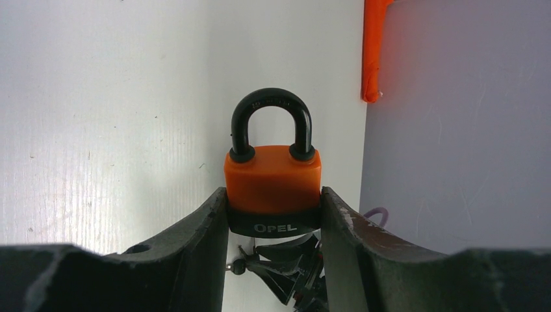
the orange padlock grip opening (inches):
1.6
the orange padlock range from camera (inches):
4.6
